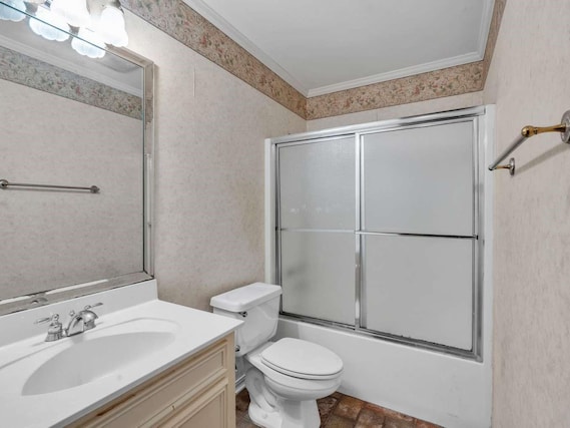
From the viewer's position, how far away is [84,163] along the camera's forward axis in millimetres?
1194

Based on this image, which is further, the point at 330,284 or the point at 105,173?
the point at 330,284

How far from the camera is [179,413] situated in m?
0.93

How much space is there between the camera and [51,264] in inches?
43.4

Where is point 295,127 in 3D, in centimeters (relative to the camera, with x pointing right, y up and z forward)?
(10, 81, 271)

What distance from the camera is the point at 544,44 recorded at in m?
0.72

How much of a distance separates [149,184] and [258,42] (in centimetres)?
133

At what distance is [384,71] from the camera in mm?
2441

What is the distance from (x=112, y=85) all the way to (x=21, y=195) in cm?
59

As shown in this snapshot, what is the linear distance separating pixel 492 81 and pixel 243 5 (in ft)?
4.87

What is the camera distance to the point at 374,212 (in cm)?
191

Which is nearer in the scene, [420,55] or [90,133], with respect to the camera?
[90,133]

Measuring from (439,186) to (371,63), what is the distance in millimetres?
1223

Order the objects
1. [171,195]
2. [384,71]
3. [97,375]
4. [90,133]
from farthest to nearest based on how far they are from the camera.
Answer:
[384,71], [171,195], [90,133], [97,375]

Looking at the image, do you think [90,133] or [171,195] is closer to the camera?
[90,133]

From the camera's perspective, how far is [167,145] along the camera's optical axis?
59.6 inches

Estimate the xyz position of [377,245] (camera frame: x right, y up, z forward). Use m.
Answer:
(0.61, -0.21, 1.90)

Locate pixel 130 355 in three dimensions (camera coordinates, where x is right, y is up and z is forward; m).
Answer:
(-0.59, -0.54, 1.11)

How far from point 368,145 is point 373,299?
1.02 metres

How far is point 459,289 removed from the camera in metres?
1.65

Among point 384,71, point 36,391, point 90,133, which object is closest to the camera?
point 36,391

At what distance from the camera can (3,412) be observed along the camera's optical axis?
66 centimetres

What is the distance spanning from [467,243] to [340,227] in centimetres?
77
